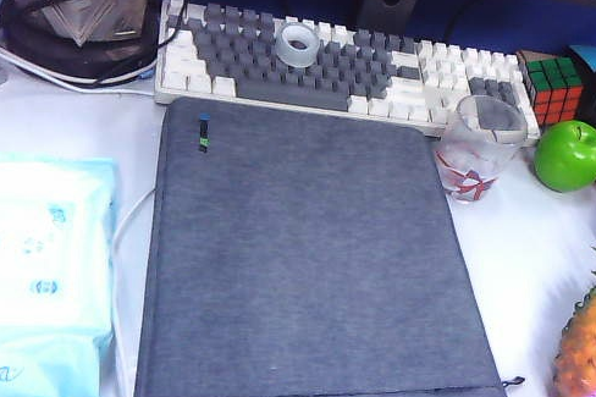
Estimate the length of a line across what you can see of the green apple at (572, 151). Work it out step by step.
True size ≈ 8.1 cm
Opposite edges: (572, 120), (572, 189)
Size in pixels = 189 - 120 = 69 px
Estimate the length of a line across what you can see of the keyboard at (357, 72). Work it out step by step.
True size ≈ 42.8 cm
Opposite edges: (161, 49), (526, 93)
Size in pixels = sqrt((526 - 161)^2 + (93 - 49)^2) = 368 px
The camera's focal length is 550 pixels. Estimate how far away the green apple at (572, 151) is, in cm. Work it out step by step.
Depth = focal length * true size / size in pixels = 550 * 8.1 / 69 = 64.6 cm
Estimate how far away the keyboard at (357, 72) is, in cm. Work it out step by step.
Depth = focal length * true size / size in pixels = 550 * 42.8 / 368 = 64.0 cm
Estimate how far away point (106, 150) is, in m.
0.51
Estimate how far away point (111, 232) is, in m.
0.42
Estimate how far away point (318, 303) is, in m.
0.45
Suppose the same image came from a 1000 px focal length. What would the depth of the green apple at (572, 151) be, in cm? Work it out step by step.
Depth = focal length * true size / size in pixels = 1000 * 8.1 / 69 = 117.4 cm
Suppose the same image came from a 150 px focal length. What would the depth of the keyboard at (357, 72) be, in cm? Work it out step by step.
Depth = focal length * true size / size in pixels = 150 * 42.8 / 368 = 17.4 cm
